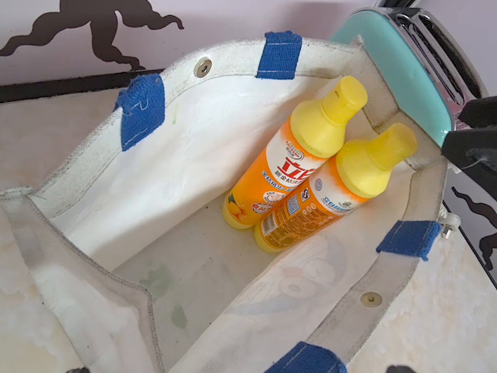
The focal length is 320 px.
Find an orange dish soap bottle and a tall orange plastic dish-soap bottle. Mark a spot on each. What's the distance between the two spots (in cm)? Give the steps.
Orange dish soap bottle: pixel (349, 179), depth ≈ 28.5 cm
Tall orange plastic dish-soap bottle: pixel (308, 138), depth ≈ 28.0 cm
Difference across the image ≈ 5.1 cm
Depth difference = 28.5 - 28.0 = 0.5 cm
Straight-line distance = sqrt(difference across the image^2 + depth difference^2) = sqrt(5.1^2 + 0.5^2) = 5.1 cm
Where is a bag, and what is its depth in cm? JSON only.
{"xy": [145, 244], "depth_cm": 37.6}
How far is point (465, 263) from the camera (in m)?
0.62
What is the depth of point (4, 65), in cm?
39.7
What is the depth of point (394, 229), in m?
0.28
